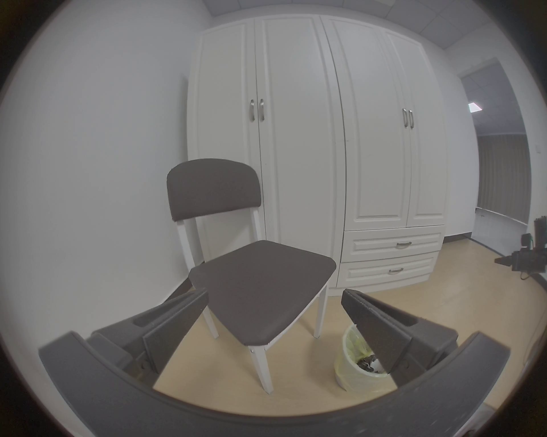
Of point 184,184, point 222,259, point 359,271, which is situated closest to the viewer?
point 184,184

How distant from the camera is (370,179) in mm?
631

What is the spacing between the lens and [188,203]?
43.9cm

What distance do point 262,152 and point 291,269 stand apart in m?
0.53

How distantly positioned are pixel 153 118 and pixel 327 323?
1.50 m

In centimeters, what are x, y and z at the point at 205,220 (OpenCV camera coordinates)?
(-37.2, 0.4, 77.0)

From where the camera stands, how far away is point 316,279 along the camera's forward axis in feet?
1.25

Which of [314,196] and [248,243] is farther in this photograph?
[248,243]

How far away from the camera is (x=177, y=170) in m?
0.41

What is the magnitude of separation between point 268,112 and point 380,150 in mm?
575

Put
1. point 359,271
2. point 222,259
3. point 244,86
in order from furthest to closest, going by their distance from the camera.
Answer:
1. point 359,271
2. point 244,86
3. point 222,259

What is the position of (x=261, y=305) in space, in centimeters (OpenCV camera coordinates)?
(-2.6, 19.2, 30.1)

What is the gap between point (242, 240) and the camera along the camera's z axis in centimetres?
77.4

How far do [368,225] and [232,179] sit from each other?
0.69 meters

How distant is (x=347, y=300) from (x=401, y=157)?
87.7 cm

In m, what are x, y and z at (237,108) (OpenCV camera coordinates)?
(-0.173, -0.538, 0.606)

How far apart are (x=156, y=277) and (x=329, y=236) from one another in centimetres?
97.9

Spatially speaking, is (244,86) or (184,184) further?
(244,86)

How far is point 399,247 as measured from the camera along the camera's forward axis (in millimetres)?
690

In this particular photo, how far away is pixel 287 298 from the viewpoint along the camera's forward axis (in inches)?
12.58

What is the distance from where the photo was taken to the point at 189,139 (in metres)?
0.67

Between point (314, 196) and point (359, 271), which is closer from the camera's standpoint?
point (314, 196)

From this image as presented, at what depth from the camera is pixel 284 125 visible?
611mm
